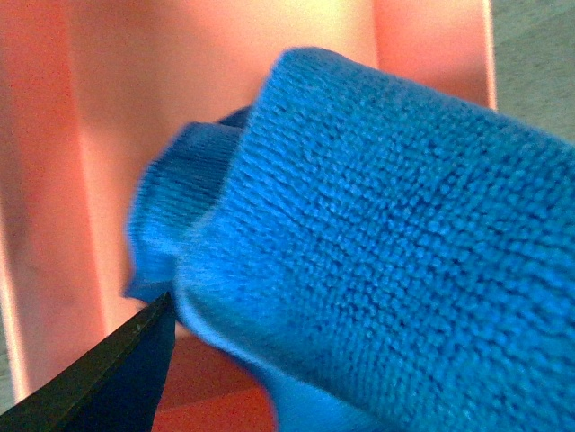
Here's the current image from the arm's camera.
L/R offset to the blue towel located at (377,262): Right by 1.0cm
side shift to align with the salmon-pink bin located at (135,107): Left by 11.1cm
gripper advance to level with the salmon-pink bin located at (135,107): 17.0cm
